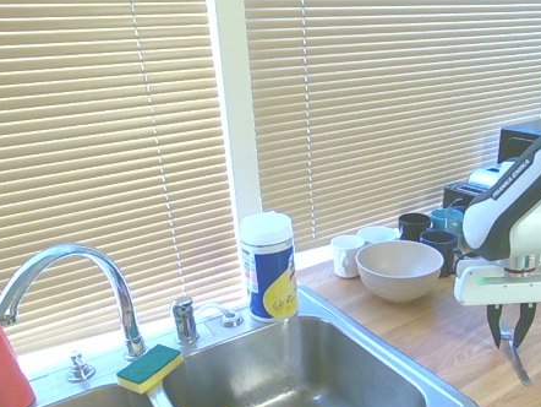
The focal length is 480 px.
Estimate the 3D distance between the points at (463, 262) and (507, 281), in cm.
8.0
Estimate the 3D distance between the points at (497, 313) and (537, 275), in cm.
9.4
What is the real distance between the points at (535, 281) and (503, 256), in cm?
18.5
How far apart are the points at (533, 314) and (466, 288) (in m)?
0.134
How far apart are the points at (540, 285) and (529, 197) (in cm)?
30.3
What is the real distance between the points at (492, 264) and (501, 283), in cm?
3.8
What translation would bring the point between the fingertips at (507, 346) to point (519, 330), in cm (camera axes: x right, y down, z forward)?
1.6, -3.2, -1.5
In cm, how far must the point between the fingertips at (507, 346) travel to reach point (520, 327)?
4.5
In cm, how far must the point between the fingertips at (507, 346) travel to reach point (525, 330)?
4.8
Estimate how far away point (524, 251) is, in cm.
67.8
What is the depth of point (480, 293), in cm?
83.3
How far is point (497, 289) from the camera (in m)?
0.829
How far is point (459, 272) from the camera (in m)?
0.833
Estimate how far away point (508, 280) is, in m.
0.824
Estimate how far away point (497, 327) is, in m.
0.864
